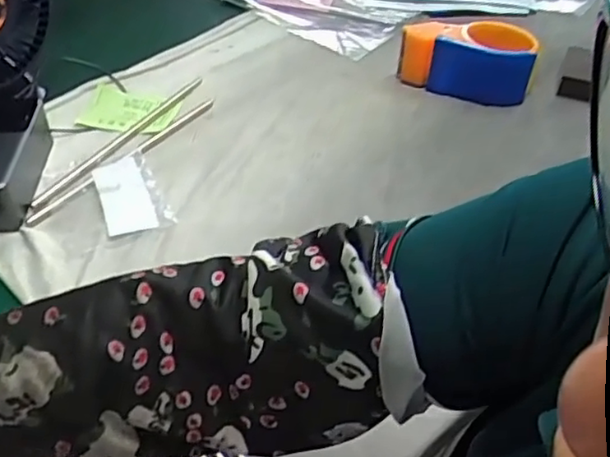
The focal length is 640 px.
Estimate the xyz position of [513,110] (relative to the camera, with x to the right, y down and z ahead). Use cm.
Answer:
(22.6, -12.8, 69.4)

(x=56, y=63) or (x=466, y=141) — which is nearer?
(x=466, y=141)

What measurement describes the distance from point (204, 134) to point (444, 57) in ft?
0.867

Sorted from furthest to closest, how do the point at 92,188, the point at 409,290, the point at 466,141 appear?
the point at 466,141 → the point at 92,188 → the point at 409,290

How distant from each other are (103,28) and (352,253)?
93.4cm

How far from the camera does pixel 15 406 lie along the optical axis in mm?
264

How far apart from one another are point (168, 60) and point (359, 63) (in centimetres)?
22.8

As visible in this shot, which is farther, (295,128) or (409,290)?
(295,128)

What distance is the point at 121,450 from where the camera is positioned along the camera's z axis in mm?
286

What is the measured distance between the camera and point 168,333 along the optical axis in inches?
10.79

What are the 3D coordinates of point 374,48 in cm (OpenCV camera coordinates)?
(8.6, -22.4, 79.3)

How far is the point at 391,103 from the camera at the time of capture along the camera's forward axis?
0.698 m

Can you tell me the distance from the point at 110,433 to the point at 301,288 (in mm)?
109

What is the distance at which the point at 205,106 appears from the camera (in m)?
0.688

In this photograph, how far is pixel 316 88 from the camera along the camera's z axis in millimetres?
731

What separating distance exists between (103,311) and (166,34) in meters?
0.889

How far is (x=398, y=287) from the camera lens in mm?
252

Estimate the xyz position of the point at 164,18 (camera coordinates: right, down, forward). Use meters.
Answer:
(-0.229, -0.343, 1.042)

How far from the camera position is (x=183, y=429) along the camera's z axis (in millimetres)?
287

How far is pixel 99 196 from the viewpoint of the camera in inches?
22.41

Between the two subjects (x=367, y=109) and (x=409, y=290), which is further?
(x=367, y=109)

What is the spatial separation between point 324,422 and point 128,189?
14.31 inches

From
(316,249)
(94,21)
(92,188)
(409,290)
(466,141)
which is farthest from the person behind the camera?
(94,21)
